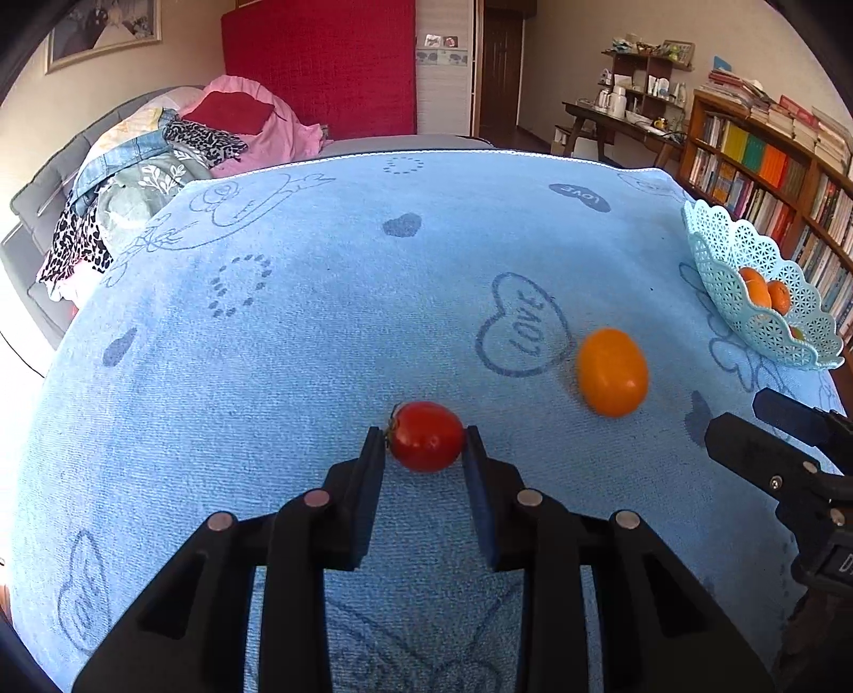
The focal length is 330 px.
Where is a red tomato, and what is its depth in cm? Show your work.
Position in the image: (425, 434)
Edge pixels: (387, 436), (464, 436)
Span in the image = 464 - 387 = 77 px
True span ≈ 2.7 cm
Distance from the camera = focal length * true span / span in the image = 330 * 2.7 / 77 = 11.6 cm
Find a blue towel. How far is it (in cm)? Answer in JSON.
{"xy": [235, 354], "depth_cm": 16.0}
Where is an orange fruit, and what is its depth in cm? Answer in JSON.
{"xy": [611, 364], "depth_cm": 13.1}
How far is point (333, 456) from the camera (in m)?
0.130
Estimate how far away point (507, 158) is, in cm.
38.6
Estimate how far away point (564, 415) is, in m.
0.145
